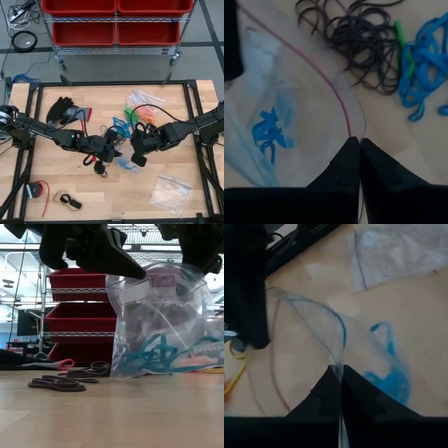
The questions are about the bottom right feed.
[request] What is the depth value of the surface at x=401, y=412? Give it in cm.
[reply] In this image, the depth of the surface at x=401, y=412 is roughly 6.1 cm.
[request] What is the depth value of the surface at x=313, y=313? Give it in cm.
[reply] In this image, the depth of the surface at x=313, y=313 is roughly 34.7 cm.
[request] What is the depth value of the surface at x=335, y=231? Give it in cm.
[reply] In this image, the depth of the surface at x=335, y=231 is roughly 45.1 cm.
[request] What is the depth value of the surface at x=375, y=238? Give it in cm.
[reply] In this image, the depth of the surface at x=375, y=238 is roughly 38.6 cm.
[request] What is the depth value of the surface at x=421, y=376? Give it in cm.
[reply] In this image, the depth of the surface at x=421, y=376 is roughly 23.3 cm.
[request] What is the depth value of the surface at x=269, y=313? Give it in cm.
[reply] In this image, the depth of the surface at x=269, y=313 is roughly 39.6 cm.
